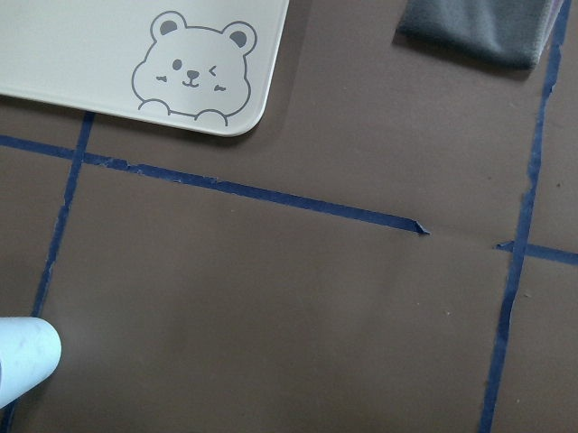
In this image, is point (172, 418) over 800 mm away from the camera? Nope
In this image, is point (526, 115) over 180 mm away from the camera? Yep
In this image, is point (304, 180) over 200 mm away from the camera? Yep
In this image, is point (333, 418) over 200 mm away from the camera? Yep
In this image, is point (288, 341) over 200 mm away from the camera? Yep
